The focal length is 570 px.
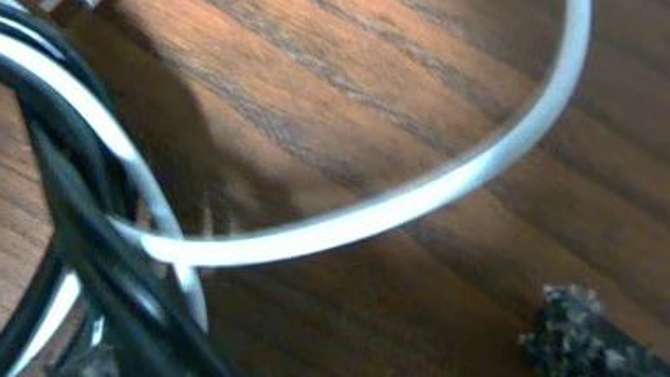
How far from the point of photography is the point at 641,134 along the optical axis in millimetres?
101

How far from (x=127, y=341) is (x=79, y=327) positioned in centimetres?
2.3

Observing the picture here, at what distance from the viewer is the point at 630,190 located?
3.93 inches

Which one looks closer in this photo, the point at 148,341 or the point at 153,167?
the point at 148,341

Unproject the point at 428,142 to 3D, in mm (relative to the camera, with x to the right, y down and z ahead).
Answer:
(17, -8, 102)

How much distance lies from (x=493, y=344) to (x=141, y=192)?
66 millimetres

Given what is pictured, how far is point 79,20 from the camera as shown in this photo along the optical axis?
4.26 inches

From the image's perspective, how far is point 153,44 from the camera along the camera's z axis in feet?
0.351

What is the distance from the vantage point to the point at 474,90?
0.338 feet

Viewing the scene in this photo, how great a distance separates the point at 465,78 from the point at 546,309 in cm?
4.3

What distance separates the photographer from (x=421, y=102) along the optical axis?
0.103 m

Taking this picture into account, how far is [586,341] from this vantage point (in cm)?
8.8

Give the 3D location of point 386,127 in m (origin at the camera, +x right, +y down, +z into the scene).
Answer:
(0.009, -0.011, 0.103)

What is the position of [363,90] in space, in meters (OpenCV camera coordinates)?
(0.005, -0.018, 0.104)

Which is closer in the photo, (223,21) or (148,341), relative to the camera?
(148,341)

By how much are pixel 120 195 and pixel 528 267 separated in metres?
0.071

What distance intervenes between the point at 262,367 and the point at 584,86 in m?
0.076

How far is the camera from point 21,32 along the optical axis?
98 mm

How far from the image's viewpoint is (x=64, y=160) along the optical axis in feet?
0.311
